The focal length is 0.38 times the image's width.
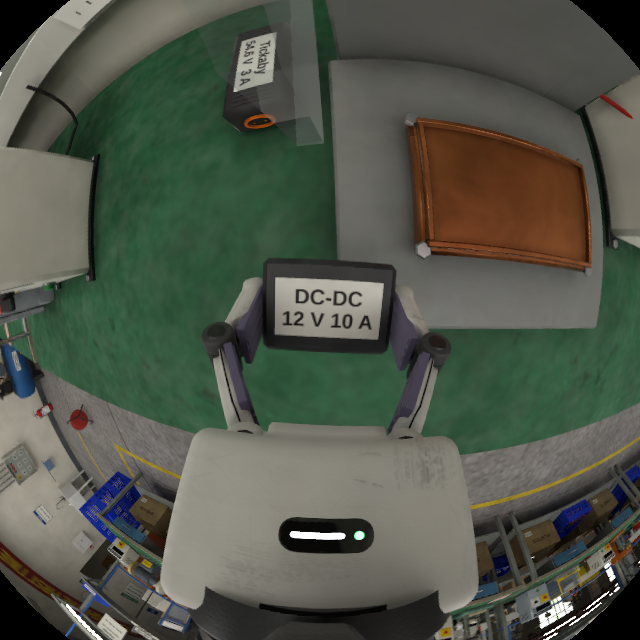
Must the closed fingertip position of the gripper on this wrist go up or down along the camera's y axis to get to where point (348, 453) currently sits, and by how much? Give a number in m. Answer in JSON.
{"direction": "down", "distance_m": 0.038}

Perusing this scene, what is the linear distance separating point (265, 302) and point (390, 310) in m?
0.07

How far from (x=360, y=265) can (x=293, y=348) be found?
0.06 meters

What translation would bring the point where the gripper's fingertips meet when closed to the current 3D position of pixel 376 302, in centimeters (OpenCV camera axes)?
(2.5, -0.2, -1.3)

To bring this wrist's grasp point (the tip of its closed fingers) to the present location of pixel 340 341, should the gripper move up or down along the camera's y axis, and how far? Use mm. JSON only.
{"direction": "down", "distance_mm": 19}

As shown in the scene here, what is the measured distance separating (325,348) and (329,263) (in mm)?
45

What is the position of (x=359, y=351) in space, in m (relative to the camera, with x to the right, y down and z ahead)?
(0.021, 0.017, 0.131)

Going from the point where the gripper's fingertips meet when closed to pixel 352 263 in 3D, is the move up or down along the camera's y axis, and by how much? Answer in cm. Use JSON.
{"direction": "up", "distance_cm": 2.1}

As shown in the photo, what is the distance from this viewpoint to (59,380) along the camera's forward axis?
1901mm

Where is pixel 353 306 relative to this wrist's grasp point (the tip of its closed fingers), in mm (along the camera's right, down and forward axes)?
(13, 0, -12)

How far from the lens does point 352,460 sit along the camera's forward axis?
4.9 cm

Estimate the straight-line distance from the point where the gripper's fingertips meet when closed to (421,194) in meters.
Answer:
0.11

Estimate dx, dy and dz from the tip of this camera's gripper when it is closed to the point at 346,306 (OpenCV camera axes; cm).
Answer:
(0.9, 0.0, -1.2)

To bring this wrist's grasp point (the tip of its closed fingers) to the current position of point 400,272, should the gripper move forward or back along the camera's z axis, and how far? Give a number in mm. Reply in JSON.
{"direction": "forward", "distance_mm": 52}

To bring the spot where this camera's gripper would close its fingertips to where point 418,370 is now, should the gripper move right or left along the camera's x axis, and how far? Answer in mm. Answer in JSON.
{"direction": "right", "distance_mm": 33}

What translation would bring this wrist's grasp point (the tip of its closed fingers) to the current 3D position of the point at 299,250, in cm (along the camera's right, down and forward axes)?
(-2.4, -5.9, 9.0)

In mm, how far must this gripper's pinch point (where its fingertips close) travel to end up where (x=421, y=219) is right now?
98

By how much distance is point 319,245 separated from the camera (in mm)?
222

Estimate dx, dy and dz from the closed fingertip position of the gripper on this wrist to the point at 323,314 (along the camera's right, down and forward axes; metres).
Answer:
(-0.003, 0.004, -0.011)

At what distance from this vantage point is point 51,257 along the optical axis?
0.19 meters
